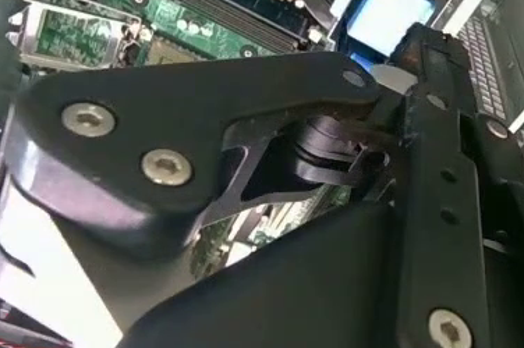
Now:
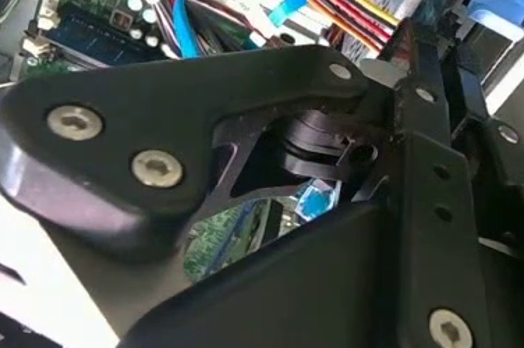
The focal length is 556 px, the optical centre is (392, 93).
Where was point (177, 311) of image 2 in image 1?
on the gripper
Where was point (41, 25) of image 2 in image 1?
out of view
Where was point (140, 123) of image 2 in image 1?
on the gripper
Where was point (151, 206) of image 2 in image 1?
on the gripper
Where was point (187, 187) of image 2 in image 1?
on the gripper
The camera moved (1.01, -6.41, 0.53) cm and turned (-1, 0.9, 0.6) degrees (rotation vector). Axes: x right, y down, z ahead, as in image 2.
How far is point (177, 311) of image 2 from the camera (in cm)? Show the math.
Match in image 1: it moves with the camera, so can't triangulate
Depth ≈ 5.8 cm
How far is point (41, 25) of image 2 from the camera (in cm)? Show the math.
Match in image 1: out of view, so can't triangulate
Depth ≈ 29.1 cm
